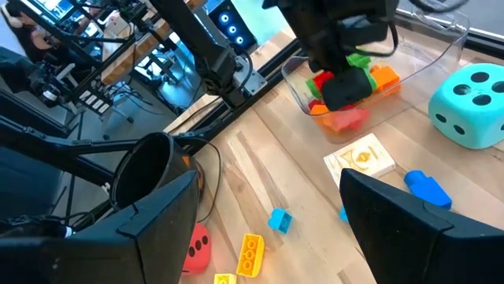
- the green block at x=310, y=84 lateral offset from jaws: right 0.11 m
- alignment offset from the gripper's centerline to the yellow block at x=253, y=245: left 0.01 m, then down 0.27 m
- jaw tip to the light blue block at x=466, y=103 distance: 0.33 m
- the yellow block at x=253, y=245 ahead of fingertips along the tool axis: 0.25 m
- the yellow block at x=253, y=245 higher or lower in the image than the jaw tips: lower
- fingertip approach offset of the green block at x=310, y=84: 0.43 m
